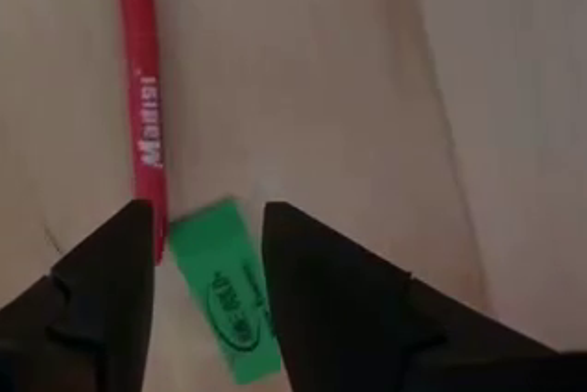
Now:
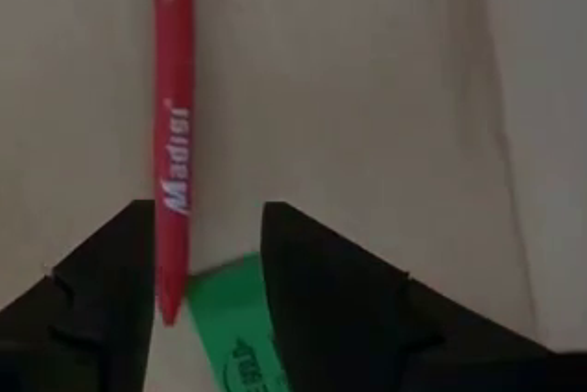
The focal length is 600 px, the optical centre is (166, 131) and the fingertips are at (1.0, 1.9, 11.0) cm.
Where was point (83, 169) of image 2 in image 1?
[70, 136]
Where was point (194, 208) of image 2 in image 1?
[168, 162]
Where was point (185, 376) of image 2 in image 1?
[173, 308]
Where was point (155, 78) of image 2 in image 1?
[125, 52]
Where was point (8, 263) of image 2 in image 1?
[14, 222]
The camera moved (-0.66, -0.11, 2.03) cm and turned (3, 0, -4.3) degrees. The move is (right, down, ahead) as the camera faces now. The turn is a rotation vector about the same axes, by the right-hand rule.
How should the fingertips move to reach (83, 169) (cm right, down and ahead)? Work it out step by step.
Match in image 1: (70, 136)
Lens distortion: small
Corrected for the turn = (70, 136) rotated by (-3, 0, 4.3) degrees = (69, 160)
Parallax in x = 69 - 83 = -14 px
Pixels from centre = 69 - 166 = -97 px
Depth = (focal length * move right - pixels from centre * move ahead) / parallax = (600 * (-0.66) - (-97) * 2.03) / (-14) = (-396 - (-196.91)) / (-14) = -199.09 / (-14) = 14.2 cm
Right of the camera = (x - centre x) * depth / focal length = (83 - 166) * 14.2 / 600 = -2.0 cm
Down from the camera = (y - centre y) * depth / focal length = (169 - 131) * 14.2 / 600 = 0.9 cm
Offset = (right, down, depth) - fingertips = (-2.0, 0.9, 14.2) - (1.0, 1.9, 11.0) = (-3.0, -1.0, 3.2) cm
Between the fingers? no
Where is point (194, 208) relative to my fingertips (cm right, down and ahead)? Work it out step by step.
Match in image 1: (168, 162)
Lens distortion: small
Corrected for the turn = (168, 162) rotated by (-3, 0, 4.3) degrees = (164, 194)
Parallax in x = 164 - 194 = -30 px
Pixels from centre = 164 - 166 = -2 px
Depth = (focal length * move right - pixels from centre * move ahead) / parallax = (600 * (-0.66) - (-2) * 2.03) / (-30) = (-396 - (-4.06)) / (-30) = -391.94 / (-30) = 13.1 cm
Right of the camera = (x - centre x) * depth / focal length = (194 - 166) * 13.1 / 600 = 0.6 cm
Down from the camera = (y - centre y) * depth / focal length = (208 - 131) * 13.1 / 600 = 1.7 cm
Offset = (right, down, depth) - fingertips = (0.6, 1.7, 13.1) - (1.0, 1.9, 11.0) = (-0.4, -0.2, 2.1) cm
Between the fingers? no
